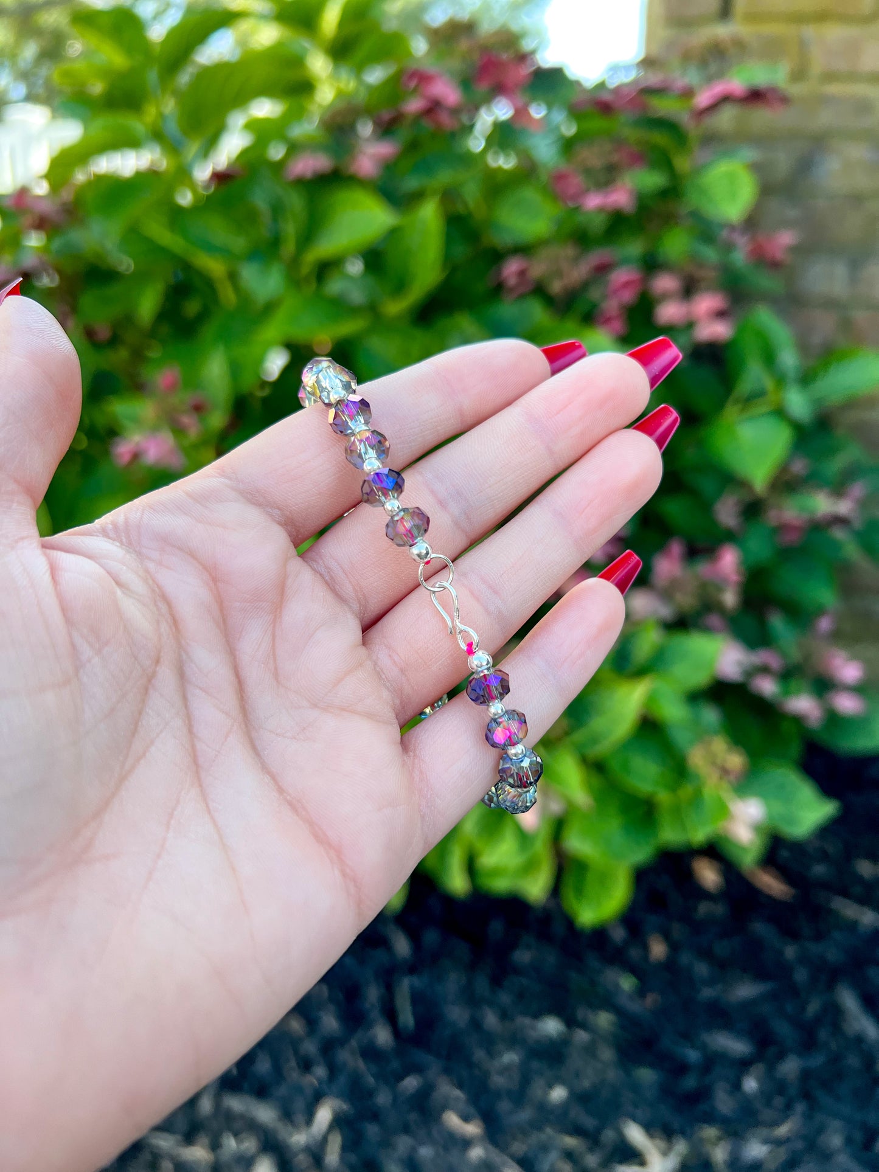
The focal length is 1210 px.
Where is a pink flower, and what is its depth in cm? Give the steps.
Position in the image: (736, 95)
Edges: (694, 97), (786, 95)
Size in pixels = sqrt((786 - 694)^2 + (97 - 95)^2) = 92 px
Physical size ≈ 6.1 cm
Distance from the camera = focal length * physical size / size in pixels = 1210 * 6.1 / 92 = 80.2 cm
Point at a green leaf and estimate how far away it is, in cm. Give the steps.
Position in the image: (238, 88)
Edges: (177, 116), (300, 59)
Size in pixels = sqrt((300 - 177)^2 + (116 - 59)^2) = 136 px
Physical size ≈ 8.6 cm
Distance from the camera = focal length * physical size / size in pixels = 1210 * 8.6 / 136 = 76.5 cm
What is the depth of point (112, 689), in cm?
53.4
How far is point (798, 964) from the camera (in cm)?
82.2
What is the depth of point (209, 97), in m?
0.76
